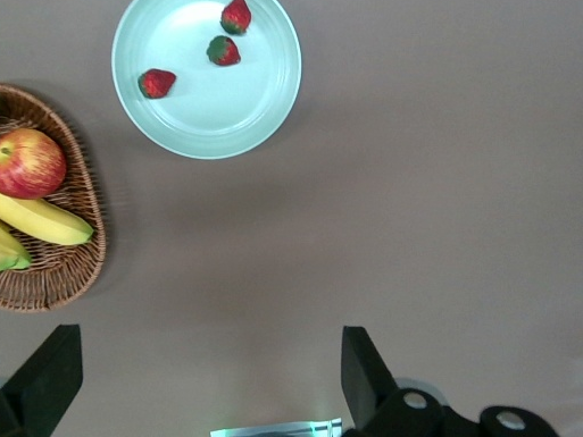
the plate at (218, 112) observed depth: 497 millimeters.
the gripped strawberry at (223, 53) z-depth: 459 millimeters.
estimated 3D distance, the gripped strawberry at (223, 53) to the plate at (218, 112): 69 millimeters.
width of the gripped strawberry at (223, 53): 31 millimeters.
